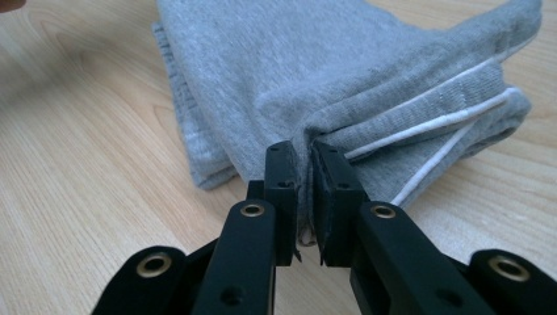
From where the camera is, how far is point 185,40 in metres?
0.139

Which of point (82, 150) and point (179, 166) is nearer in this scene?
point (179, 166)

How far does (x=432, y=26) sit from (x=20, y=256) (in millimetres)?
293

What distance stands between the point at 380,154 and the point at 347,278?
55mm

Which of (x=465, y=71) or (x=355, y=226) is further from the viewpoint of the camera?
(x=465, y=71)

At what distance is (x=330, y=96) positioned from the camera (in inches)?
4.17

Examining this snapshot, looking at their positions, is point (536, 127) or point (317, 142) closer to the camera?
point (317, 142)

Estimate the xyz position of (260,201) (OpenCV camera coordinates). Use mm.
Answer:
(-4, 12, 74)

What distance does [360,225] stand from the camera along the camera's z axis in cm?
7.0

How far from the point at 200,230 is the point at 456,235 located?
12.0 centimetres

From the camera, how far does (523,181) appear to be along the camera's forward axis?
131 millimetres

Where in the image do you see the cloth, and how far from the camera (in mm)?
[309, 79], 125 mm

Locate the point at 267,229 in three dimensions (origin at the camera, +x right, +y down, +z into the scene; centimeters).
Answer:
(-0.2, 1.6, 6.4)

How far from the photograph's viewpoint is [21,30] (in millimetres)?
310

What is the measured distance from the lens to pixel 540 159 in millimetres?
135

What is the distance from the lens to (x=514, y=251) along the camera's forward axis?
0.117m

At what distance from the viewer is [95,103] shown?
0.716ft

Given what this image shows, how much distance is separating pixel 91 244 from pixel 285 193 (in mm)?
133
